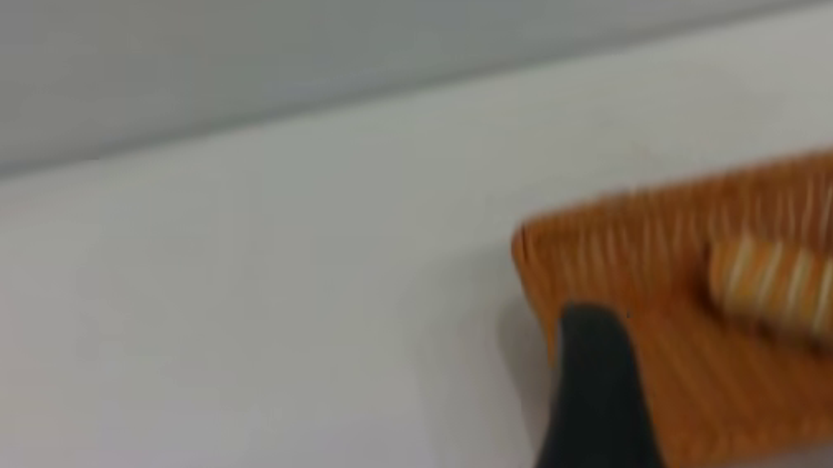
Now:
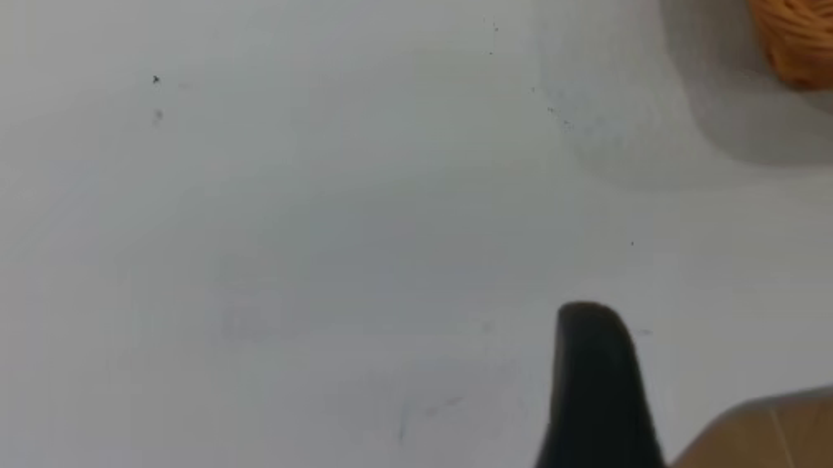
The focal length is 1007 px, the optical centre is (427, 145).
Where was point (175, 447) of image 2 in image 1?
out of view
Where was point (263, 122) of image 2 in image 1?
out of view
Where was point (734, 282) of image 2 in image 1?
out of view
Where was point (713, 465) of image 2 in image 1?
out of view
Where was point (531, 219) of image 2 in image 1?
out of view
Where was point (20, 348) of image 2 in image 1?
out of view
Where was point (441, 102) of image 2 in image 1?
out of view
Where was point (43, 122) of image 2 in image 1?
out of view
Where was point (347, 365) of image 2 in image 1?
out of view
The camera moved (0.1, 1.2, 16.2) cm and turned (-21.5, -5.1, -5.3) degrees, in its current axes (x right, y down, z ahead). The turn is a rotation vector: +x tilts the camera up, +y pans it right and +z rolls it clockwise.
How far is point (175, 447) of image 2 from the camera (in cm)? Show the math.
Match in image 1: out of view, so can't triangulate
Depth by eye ~ 40.9 cm
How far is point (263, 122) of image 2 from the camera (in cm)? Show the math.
Match in image 1: out of view, so can't triangulate
Depth by eye ~ 47.7 cm
